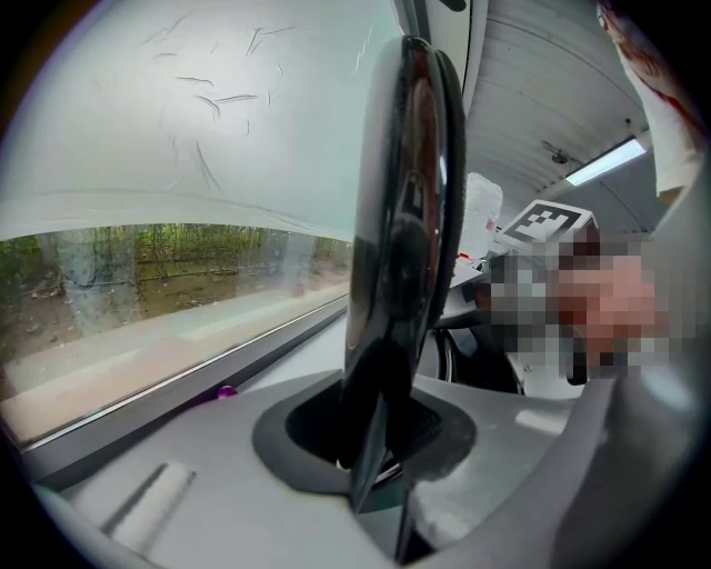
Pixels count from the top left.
Operator: How far back from the lens is the spot at pixel (268, 241)?
Robot: about 39 centimeters
Operator: dist the spot at pixel (204, 273) to the spot at pixel (291, 142)?
Robot: about 35 centimeters
Operator: how far between the spot at pixel (268, 241) and the spot at pixel (238, 247)
Robot: about 9 centimeters
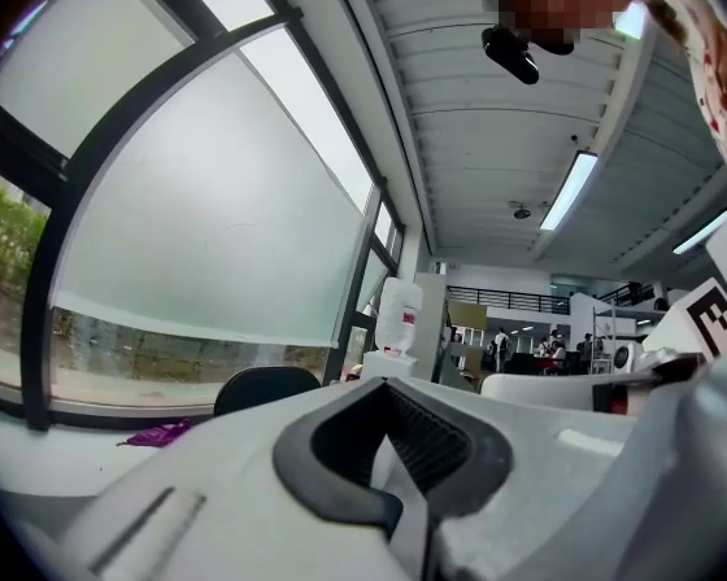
Operator: How far back from the lens is the dispenser at (396, 323)?
Robot: about 109 centimeters
Operator: dist the dispenser at (396, 323) to the chair at (264, 389)?
Robot: about 76 centimeters
Operator: how far between the spot at pixel (469, 140) and the spot at pixel (365, 245)
Robot: about 143 centimeters
